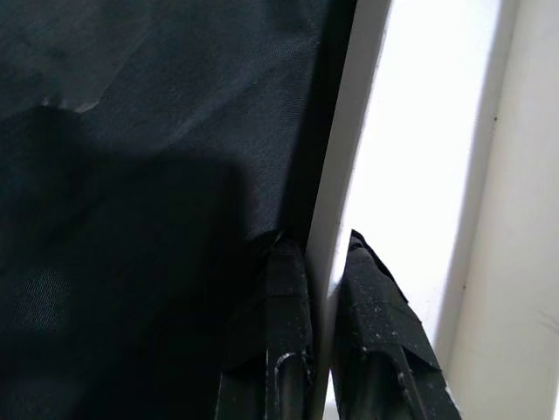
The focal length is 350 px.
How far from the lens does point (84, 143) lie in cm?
9.3

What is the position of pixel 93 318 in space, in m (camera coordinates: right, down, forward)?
(-0.051, 0.029, 0.095)

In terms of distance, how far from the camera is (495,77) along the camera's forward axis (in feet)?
0.496

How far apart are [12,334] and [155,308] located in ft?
0.113

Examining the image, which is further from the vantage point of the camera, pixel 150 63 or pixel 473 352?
pixel 473 352

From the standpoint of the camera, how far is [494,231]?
13.8cm

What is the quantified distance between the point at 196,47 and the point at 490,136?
0.117 m

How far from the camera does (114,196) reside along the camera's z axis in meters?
0.095

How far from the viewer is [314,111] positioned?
113mm

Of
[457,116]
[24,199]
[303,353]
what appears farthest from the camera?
[457,116]

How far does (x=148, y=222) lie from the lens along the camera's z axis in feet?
0.322

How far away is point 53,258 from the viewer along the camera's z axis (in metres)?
0.092

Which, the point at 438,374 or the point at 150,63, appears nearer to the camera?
the point at 438,374

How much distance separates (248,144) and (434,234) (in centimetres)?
8.0

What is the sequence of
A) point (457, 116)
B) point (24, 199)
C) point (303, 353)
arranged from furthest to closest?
point (457, 116) > point (24, 199) > point (303, 353)

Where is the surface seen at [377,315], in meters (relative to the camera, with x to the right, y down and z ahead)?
(0.018, 0.020, 0.066)

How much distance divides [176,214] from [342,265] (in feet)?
0.166

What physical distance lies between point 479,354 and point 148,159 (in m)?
0.145

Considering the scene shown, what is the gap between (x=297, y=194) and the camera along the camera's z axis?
10.7 cm

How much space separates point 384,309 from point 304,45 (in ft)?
0.261

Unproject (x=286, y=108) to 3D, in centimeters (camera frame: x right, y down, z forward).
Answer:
(0.2, -3.3, 11.8)

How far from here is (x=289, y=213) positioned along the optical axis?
0.333 feet

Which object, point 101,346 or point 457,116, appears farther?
point 457,116
